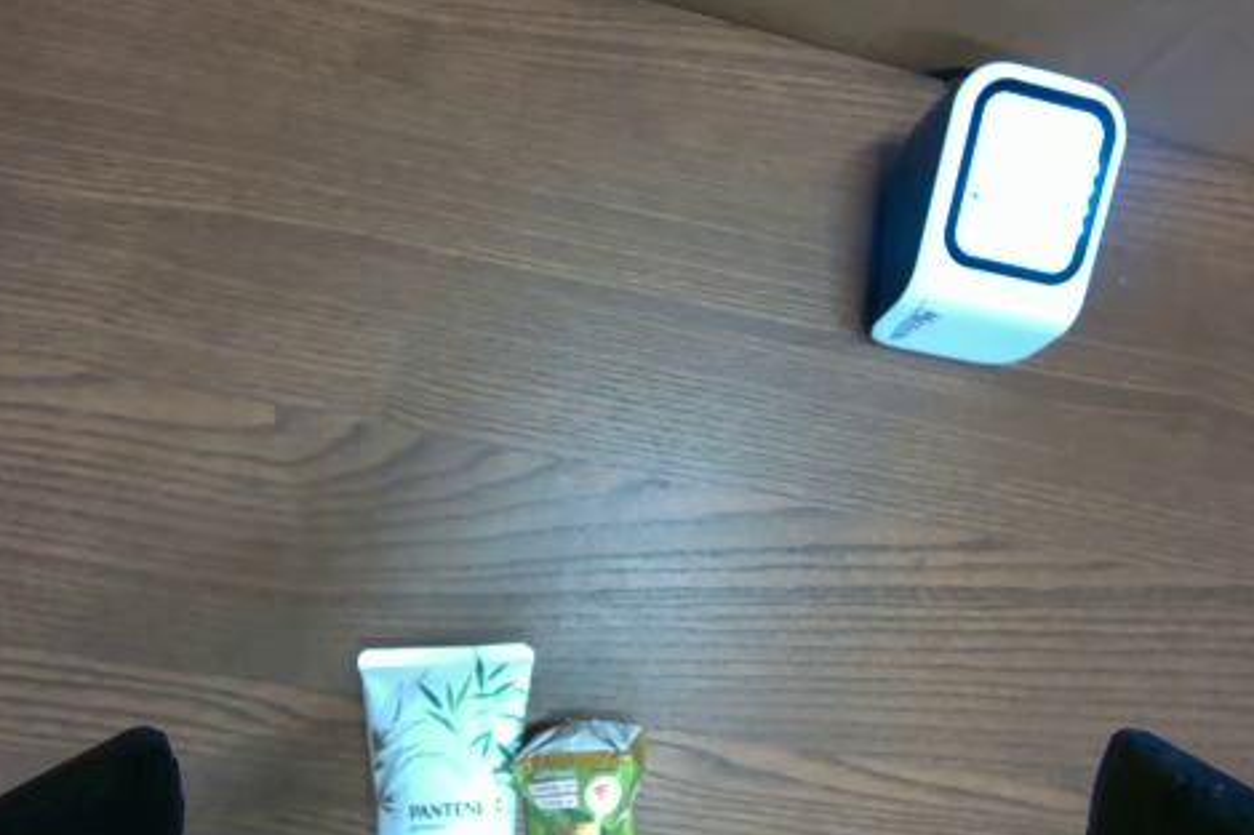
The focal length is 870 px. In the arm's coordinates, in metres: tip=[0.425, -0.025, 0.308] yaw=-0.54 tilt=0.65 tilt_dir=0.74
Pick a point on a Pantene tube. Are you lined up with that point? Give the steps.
Pantene tube: at (446, 694)
Spot straight below the gripper: (475, 651)
Gap right in the picture ≈ -0.012 m
Gap up in the picture ≈ -0.019 m
Picture right, in the arm's axes = (cos(yaw), sin(yaw)) = (cos(-0.54), sin(-0.54)) = (0.858, -0.514)
Picture up, in the arm's axes = (-sin(yaw), cos(yaw)) = (0.514, 0.858)
Move = gap right × picture right + gap up × picture up = -0.012 × (0.858, -0.514) + (-0.019) × (0.514, 0.858) = (-0.020, -0.010) m
Goal = tip + move = (0.425, -0.025) + (-0.020, -0.010) = (0.405, -0.035) m
Length of the move = √((-0.020)² + (-0.010)²) = 0.022 m
Lined up (within 0.02 m)? 0.022 ≥ 0.02, so no
